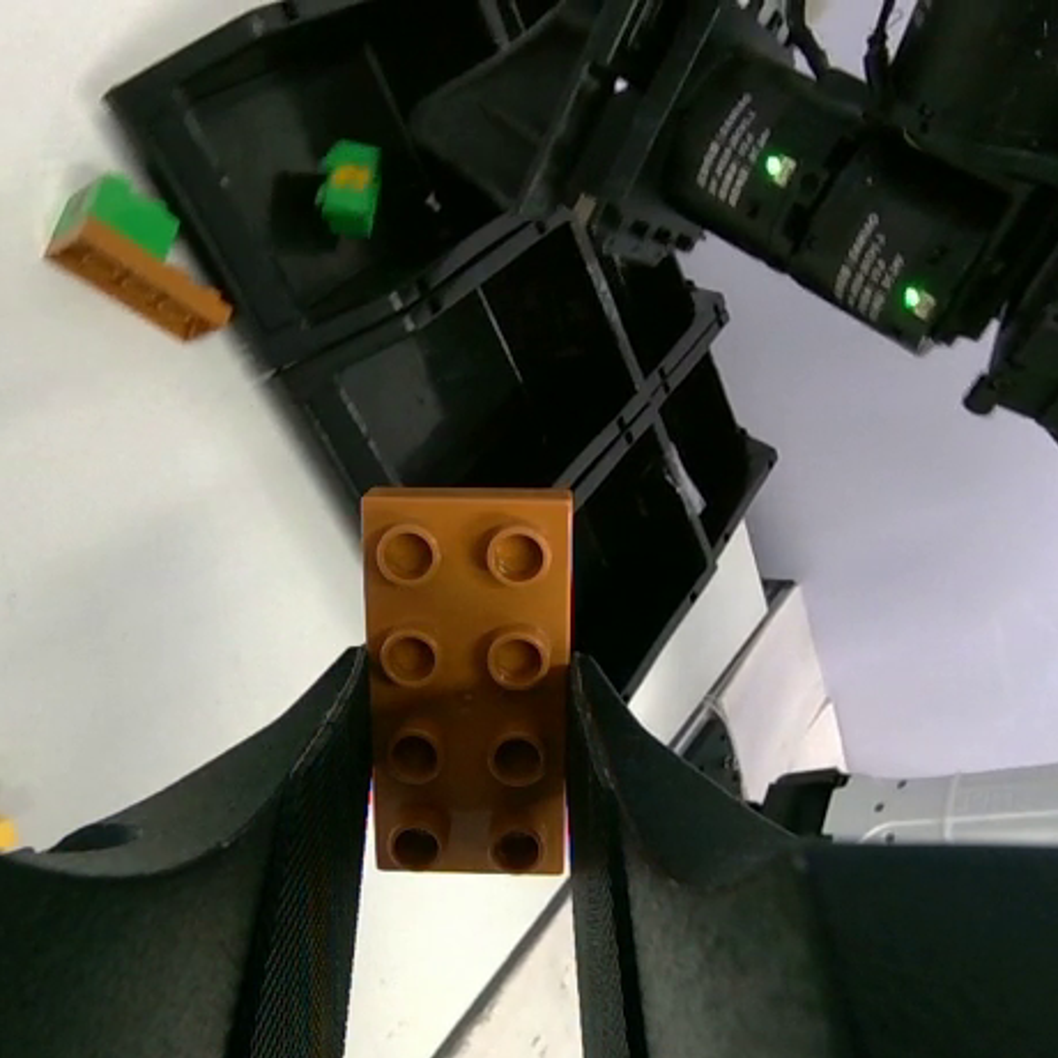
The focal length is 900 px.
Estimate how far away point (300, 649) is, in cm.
42.6
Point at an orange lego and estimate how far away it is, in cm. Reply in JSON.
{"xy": [468, 569], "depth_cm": 13.4}
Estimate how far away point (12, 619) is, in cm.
32.9
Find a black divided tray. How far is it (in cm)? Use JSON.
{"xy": [231, 120], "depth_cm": 40.2}
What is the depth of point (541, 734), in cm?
13.9
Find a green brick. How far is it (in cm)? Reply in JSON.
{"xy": [109, 201], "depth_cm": 33.0}
